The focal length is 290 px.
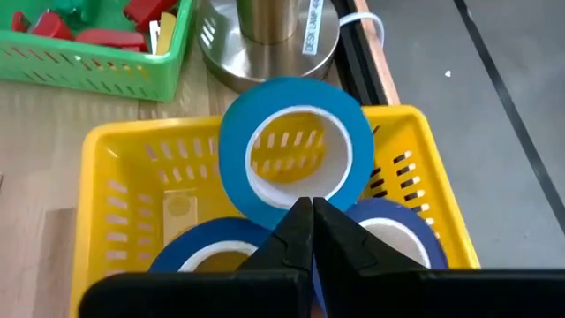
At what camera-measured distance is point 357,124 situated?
0.369 ft

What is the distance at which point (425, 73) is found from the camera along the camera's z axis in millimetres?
1460

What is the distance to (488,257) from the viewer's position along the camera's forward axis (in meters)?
1.085

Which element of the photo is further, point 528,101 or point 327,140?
point 528,101

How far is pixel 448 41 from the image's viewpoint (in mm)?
1574

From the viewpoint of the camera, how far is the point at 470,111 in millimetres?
1387

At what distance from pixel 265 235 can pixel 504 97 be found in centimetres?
180.5

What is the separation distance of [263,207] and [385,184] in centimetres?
7.7

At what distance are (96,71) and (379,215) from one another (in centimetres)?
15.6

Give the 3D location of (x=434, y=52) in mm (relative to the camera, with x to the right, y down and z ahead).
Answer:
(783, -578, 1531)

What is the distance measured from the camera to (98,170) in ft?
0.359

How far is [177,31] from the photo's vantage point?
136 millimetres

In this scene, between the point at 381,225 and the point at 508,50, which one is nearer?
the point at 381,225

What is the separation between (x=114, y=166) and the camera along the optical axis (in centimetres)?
12.0

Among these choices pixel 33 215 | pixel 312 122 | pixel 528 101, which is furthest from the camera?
pixel 528 101

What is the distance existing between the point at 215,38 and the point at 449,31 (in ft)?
6.026

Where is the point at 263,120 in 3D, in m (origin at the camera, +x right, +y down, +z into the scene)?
(-0.010, -0.015, 0.107)
